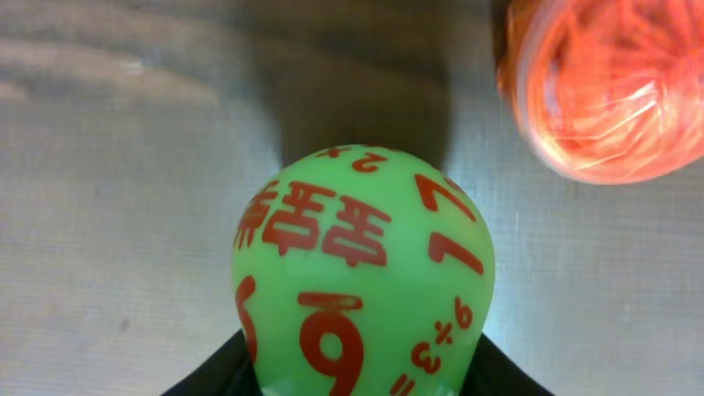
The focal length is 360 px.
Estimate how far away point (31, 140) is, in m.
0.114
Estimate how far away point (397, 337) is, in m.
0.060
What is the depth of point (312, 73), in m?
0.098
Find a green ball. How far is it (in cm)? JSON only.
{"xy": [363, 251], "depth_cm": 6.3}
